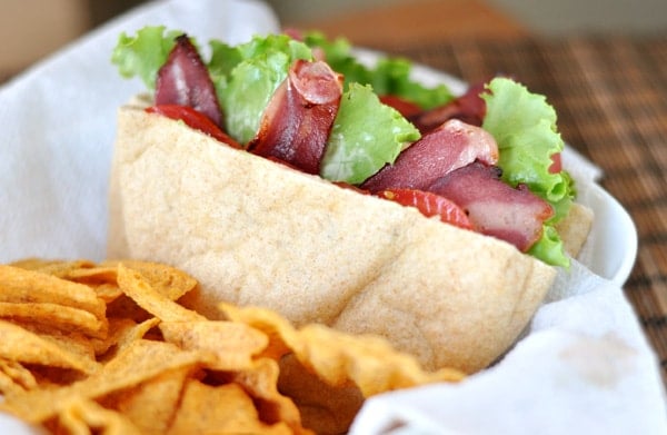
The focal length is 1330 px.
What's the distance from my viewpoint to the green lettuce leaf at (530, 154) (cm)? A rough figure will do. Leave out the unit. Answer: 44
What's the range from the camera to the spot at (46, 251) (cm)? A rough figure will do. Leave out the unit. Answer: 52
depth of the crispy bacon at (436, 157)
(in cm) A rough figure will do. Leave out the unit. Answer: 44
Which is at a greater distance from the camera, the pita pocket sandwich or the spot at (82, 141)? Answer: spot at (82, 141)
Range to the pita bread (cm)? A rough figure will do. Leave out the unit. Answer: 43
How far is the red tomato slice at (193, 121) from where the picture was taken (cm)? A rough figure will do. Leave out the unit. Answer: 46
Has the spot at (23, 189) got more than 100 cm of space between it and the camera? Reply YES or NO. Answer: NO
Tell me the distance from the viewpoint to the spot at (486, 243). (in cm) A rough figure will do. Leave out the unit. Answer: 41
